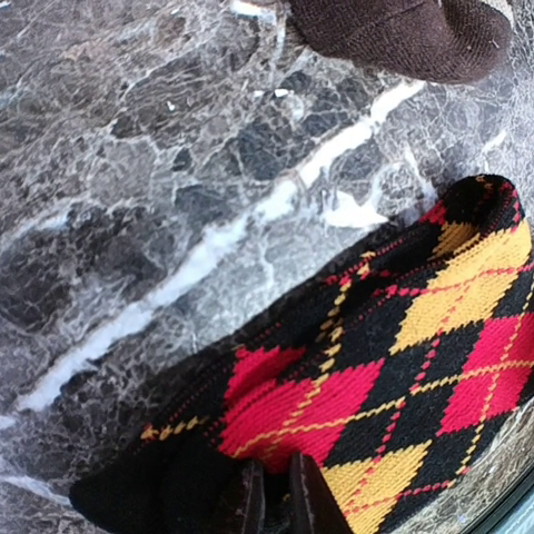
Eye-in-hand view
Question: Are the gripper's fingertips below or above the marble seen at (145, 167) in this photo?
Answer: below

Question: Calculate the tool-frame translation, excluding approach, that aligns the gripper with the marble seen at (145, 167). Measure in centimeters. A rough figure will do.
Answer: 3 centimeters left, then 8 centimeters up

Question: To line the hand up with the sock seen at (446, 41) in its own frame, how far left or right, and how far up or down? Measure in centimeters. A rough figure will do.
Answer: 4 centimeters right, then 11 centimeters up

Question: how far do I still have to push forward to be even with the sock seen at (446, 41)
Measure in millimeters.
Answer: roughly 31 millimeters

